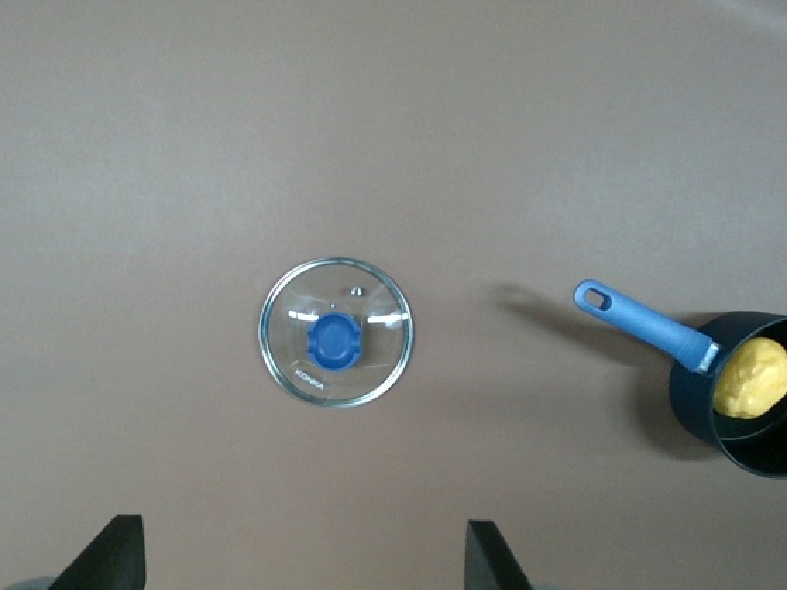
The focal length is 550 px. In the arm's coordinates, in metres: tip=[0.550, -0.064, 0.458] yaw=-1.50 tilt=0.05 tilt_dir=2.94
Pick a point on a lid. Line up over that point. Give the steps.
Lid: at (337, 328)
Spot straight below the gripper: (335, 352)
Gap right in the picture ≈ 0.003 m
Gap up in the picture ≈ 0.024 m
Picture right, in the arm's axes = (cos(yaw), sin(yaw)) = (cos(-1.50), sin(-1.50)) = (0.071, -0.997)
Picture up, in the arm's axes = (-sin(yaw), cos(yaw)) = (0.997, 0.071)
Move = gap right × picture right + gap up × picture up = 0.003 × (0.071, -0.997) + 0.024 × (0.997, 0.071) = (0.024, -0.001) m
Goal = tip + move = (0.550, -0.064) + (0.024, -0.001) = (0.574, -0.065) m
Distance to move = √(0.024² + (-0.001)²) = 0.024 m
Lined up already (within 0.02 m)? 0.024 ≥ 0.02, so no
